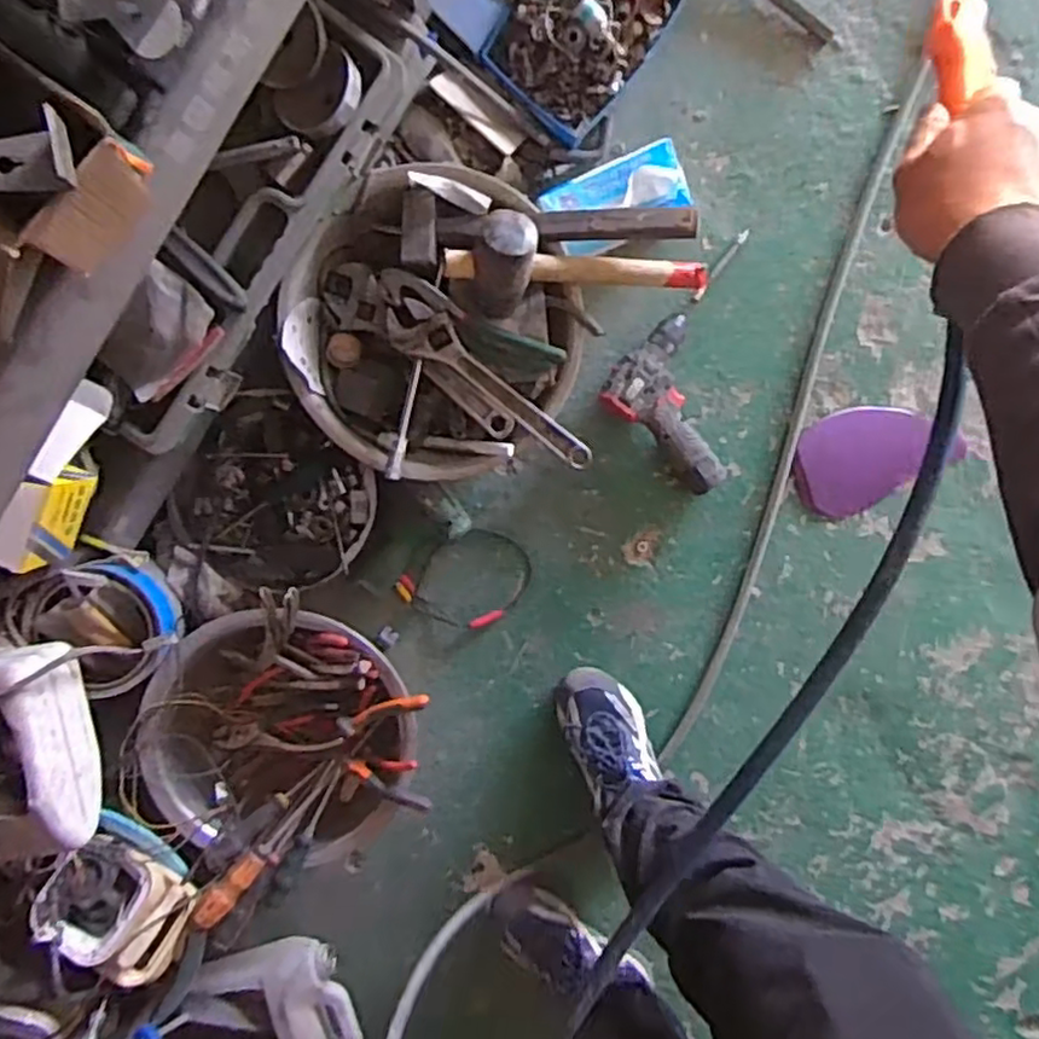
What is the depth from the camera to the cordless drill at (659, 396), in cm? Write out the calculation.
Edges: (658, 323), (704, 494)
Actual span across the view ≈ 23.0 cm
Apparent span = √((704 - 658)² + (494 - 323)²) = 177 px
Focal length ≈ 790 px
Distance from the camera = focal length × actual span / apparent span = 790 × 23.0 / 177 = 102.7 cm
